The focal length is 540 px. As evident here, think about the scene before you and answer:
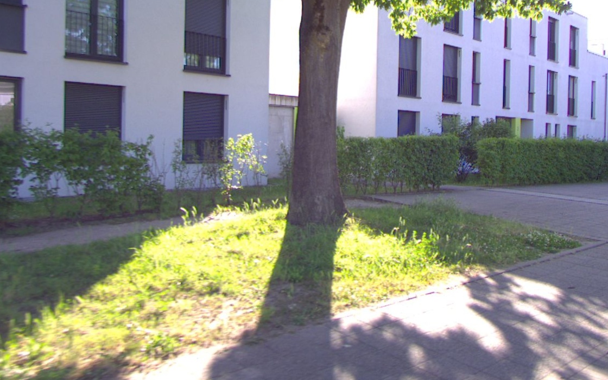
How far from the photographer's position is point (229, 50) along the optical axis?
14.9 meters

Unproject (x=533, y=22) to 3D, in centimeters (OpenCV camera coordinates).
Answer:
(1212, -848, 2764)

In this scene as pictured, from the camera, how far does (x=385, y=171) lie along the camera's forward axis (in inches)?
489

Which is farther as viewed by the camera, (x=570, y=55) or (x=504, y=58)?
(x=570, y=55)

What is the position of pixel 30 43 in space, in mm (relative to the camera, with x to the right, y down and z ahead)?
(-5862, -3026, 11420)

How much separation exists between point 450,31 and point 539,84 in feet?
28.6

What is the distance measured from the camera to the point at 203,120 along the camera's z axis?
14686mm

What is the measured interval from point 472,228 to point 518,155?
9.29 m

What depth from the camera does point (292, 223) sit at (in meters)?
7.22

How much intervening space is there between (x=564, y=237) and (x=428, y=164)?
20.2ft

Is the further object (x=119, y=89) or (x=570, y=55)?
(x=570, y=55)

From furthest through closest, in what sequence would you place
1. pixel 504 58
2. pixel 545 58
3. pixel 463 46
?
pixel 545 58 → pixel 504 58 → pixel 463 46

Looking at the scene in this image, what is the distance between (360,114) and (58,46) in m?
11.1

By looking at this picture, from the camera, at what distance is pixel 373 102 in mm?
19361

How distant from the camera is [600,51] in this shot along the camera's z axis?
33.5 m

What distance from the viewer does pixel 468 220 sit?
8366 millimetres

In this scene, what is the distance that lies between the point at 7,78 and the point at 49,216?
4919 millimetres

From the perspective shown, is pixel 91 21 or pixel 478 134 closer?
pixel 91 21

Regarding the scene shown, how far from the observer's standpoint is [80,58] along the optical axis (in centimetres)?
1216

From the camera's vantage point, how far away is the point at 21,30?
11325mm

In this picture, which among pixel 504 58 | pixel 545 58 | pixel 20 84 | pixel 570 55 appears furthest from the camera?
pixel 570 55

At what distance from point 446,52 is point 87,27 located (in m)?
15.1

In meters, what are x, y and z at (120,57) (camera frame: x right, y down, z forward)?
(-4.47, -3.12, 12.97)
